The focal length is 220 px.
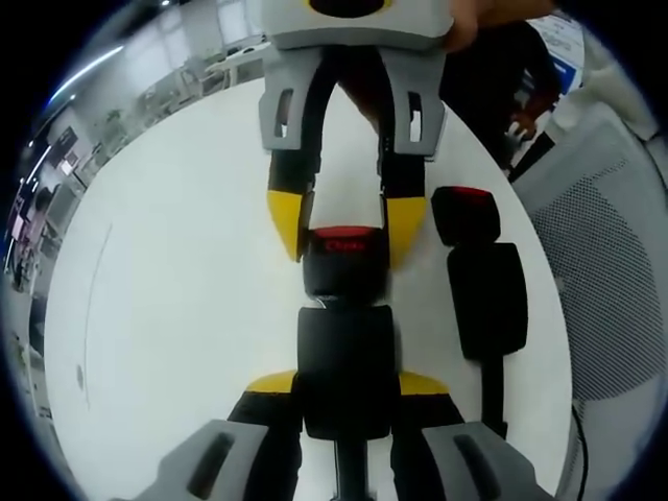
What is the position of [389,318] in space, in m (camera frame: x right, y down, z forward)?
(0.024, 0.027, 0.107)

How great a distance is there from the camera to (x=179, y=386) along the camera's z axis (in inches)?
4.76

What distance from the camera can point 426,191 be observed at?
0.623 feet

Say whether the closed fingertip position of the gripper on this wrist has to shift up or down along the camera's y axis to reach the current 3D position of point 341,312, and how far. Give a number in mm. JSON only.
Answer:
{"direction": "up", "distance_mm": 33}

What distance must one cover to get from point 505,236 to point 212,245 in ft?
0.895

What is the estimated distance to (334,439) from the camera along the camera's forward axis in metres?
0.083

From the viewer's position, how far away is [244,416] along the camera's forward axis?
0.199 feet

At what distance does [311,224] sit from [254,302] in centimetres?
7.6

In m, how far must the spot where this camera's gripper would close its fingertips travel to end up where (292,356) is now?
0.042

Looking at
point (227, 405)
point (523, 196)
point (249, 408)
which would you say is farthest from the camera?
point (523, 196)

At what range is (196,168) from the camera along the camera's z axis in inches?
8.82

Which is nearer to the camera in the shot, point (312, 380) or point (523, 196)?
point (312, 380)

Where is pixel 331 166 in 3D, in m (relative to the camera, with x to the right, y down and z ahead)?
(-0.011, -0.098, 0.206)

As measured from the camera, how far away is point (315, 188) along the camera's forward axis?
0.194m

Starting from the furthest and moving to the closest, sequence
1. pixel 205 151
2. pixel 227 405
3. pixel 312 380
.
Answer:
pixel 205 151
pixel 227 405
pixel 312 380

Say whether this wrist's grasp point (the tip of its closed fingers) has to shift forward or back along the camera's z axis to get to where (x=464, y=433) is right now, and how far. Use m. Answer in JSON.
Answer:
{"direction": "back", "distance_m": 0.069}

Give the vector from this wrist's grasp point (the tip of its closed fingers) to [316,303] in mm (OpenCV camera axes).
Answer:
(-21, -32, 34)

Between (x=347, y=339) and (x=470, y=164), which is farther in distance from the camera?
(x=470, y=164)

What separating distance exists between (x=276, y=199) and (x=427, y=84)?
10.3 cm

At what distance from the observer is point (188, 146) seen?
255 millimetres

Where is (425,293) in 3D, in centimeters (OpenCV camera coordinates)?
(6.0, 2.1, 15.1)

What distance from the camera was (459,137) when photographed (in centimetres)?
23.3

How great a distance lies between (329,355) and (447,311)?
0.311 feet

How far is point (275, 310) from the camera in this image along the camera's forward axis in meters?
0.149

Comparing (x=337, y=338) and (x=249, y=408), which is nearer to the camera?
(x=249, y=408)

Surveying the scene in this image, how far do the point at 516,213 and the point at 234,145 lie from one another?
35.1 cm

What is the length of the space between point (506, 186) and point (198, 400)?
1.213 feet
